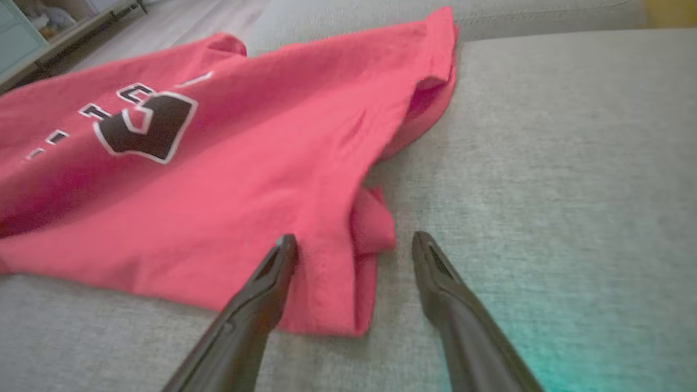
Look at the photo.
the surface at 244,160 depth (inches):
6
camera range to the surface at 147,267 (inches):
4
the surface at 559,308 depth (inches):
3
depth of the surface at 304,55 (inches):
7
viewer distance to the surface at 430,254 (inches):
4
viewer distance to the surface at 480,118 (inches):
6
